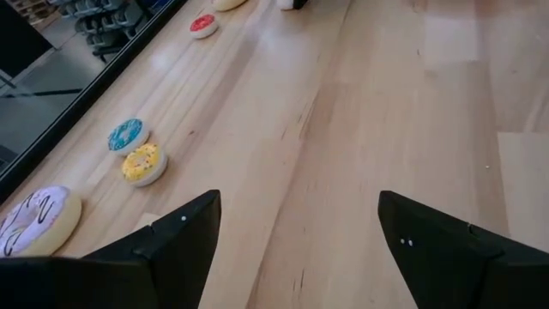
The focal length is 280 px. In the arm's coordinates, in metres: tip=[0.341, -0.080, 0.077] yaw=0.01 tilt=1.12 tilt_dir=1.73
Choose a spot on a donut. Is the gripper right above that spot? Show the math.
Donut: pixel (146, 162)
Spot straight below the gripper: (333, 276)
Gap right in the picture ≈ -0.164 m
Gap up in the picture ≈ 0.120 m
Picture right, in the arm's axes = (cos(yaw), sin(yaw)) = (cos(0.01), sin(0.01)) = (1.000, 0.010)
Picture up, in the arm's axes = (-sin(yaw), cos(yaw)) = (-0.010, 1.000)
Move = gap right · picture right + gap up · picture up = -0.164 · (1.000, 0.010) + 0.120 · (-0.010, 1.000) = (-0.165, 0.118) m
New position = tip + move = (0.341, -0.080) + (-0.165, 0.118) = (0.176, 0.038) m
Distance to move = √((-0.165)² + 0.118²) = 0.203 m
Lined up (within 0.02 m)? 0.203 ≥ 0.02, so no
